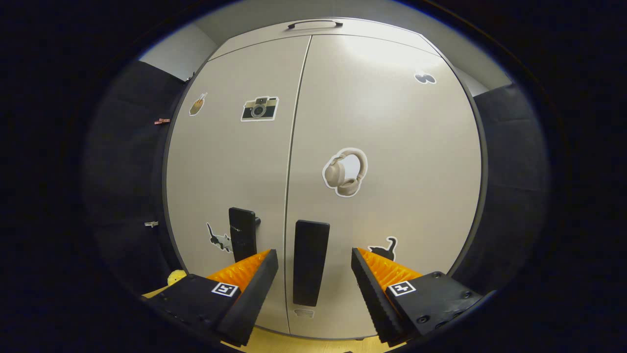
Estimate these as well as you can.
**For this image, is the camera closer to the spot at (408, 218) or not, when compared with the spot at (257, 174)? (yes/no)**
yes

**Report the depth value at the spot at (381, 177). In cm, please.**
14.0 cm

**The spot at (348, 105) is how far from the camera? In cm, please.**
14.3 cm

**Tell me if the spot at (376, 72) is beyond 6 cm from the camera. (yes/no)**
yes

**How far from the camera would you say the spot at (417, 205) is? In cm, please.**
13.5 cm

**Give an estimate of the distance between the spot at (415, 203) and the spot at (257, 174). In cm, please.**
17.1 cm

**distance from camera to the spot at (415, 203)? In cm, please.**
13.5 cm

